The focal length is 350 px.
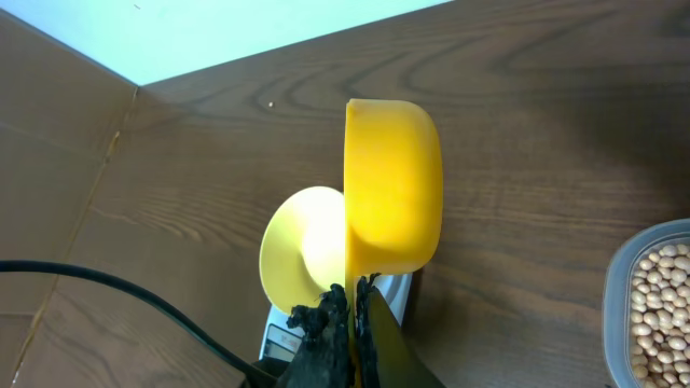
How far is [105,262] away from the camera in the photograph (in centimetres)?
70.3

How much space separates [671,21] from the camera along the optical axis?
0.289 m

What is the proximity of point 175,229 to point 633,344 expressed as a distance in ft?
1.983

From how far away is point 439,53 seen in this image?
1.340 ft

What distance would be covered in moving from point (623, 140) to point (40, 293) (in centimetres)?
108.6

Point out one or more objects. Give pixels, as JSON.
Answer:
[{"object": "scoop", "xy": [394, 184]}, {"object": "clear tub", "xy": [618, 296]}]

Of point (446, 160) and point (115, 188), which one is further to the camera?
point (115, 188)

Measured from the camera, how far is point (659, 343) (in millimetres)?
198

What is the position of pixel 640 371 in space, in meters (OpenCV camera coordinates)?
(0.164, 0.098, 0.190)

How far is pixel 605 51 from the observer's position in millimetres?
308

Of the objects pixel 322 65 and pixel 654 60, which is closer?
pixel 654 60

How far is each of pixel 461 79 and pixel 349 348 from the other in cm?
37.0

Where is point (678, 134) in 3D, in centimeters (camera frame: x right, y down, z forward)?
(25.3, -4.3, 26.1)

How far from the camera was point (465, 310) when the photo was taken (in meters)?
0.302

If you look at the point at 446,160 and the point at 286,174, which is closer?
the point at 446,160

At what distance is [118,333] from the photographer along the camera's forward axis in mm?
591

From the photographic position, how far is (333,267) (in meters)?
0.340

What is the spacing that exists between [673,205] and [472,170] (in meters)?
0.146
